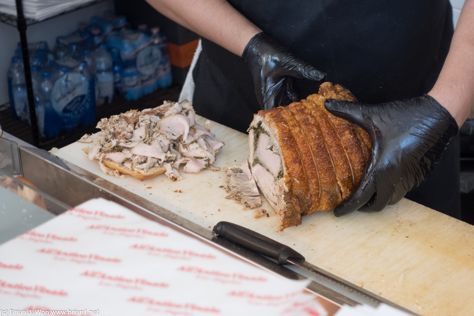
- I want to know how far pixel column 256, row 38 is from the shredded pork pieces at column 153, row 141. Use millimeters. A rough figure will do. Reply in plain English.
- It comes to 210 mm.
- How far back is pixel column 256, row 38 relative to the black nitrile glove at column 395, row 147, as seen by the camera? Use millimeters. A rough figure will do. Reply in plain English.
- About 135 mm further away.
- Between pixel column 6, row 207 and pixel column 388, row 8, which is further from where the shot was taken? Reply in plain English.
- Pixel column 388, row 8, by depth.
- The sliced pork meat at column 306, row 156 from the black nitrile glove at column 395, row 147, distance? Use millimeters. A rough figure will do. Reply in plain English.
- Roughly 109 mm in a straight line.
- distance camera the sliced pork meat at column 306, row 156
Use millimeters. A rough figure will do. Reply in plain English.
- About 789 mm.
- What's the camera depth reading for the shredded pork pieces at column 153, row 141? Use millimeters. A rough figure will do. Reply in plain English.
- Looks like 888 mm.
